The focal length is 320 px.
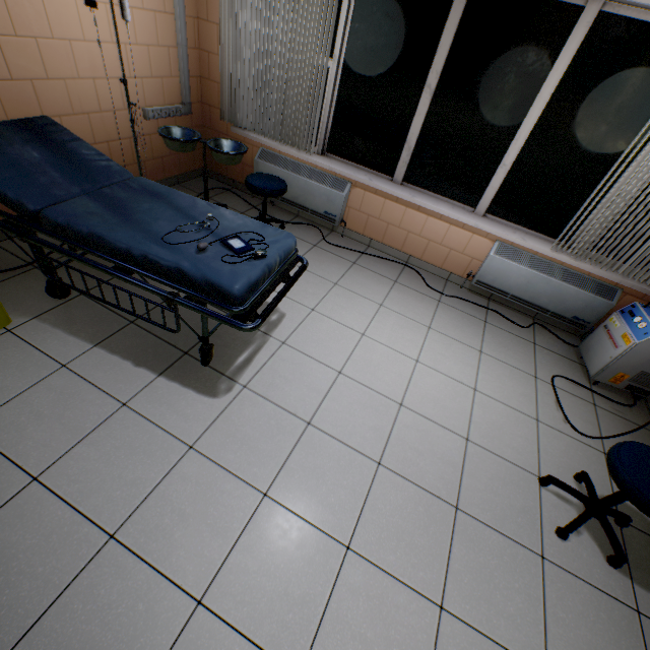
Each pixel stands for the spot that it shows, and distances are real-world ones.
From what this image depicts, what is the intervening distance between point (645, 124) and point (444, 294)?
1.93 meters

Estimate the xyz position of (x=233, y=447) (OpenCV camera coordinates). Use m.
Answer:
(-0.54, 0.71, 1.90)

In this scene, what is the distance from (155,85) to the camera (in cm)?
331

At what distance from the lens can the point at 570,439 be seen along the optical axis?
2.46 meters

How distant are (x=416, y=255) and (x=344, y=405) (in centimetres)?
225

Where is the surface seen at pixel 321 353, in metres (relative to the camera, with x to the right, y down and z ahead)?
(-0.03, 0.23, 2.56)

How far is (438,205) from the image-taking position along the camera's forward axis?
335 centimetres

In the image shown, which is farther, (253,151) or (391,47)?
(253,151)

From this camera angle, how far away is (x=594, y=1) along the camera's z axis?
90.7 inches

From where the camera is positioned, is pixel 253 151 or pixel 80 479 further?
pixel 253 151

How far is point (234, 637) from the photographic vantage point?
1.34 metres

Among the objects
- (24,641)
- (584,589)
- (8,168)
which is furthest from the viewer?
(8,168)

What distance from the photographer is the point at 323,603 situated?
1.48m

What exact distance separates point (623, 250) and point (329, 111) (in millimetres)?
3091

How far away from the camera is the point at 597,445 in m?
2.47

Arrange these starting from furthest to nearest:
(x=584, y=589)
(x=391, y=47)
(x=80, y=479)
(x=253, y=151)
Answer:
(x=253, y=151)
(x=391, y=47)
(x=584, y=589)
(x=80, y=479)

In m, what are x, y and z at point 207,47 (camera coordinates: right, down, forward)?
(-1.27, -3.00, 3.51)

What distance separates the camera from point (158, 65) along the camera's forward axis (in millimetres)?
3252

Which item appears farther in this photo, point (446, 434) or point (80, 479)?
point (446, 434)

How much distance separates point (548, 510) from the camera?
6.62ft

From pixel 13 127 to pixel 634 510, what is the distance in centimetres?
469

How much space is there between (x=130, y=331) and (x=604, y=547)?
131 inches

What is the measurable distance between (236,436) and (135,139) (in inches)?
104
